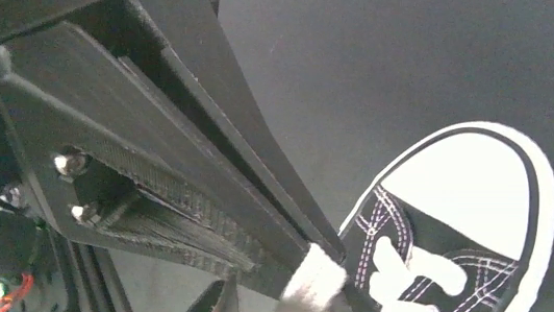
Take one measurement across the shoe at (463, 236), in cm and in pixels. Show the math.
Actual size ≈ 8.6 cm
Edges: (396, 160), (528, 309)
Size in pixels = √((528 − 396)² + (309 − 160)²) = 199 px
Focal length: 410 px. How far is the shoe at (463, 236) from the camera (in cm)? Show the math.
Depth = focal length × actual size ÷ size in pixels = 410 × 8.6 ÷ 199 = 17.7 cm
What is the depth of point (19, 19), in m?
0.077
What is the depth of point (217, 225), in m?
0.087
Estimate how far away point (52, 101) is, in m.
0.074
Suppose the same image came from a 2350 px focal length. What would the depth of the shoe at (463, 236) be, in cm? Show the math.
Depth = focal length × actual size ÷ size in pixels = 2350 × 8.6 ÷ 199 = 101.6 cm
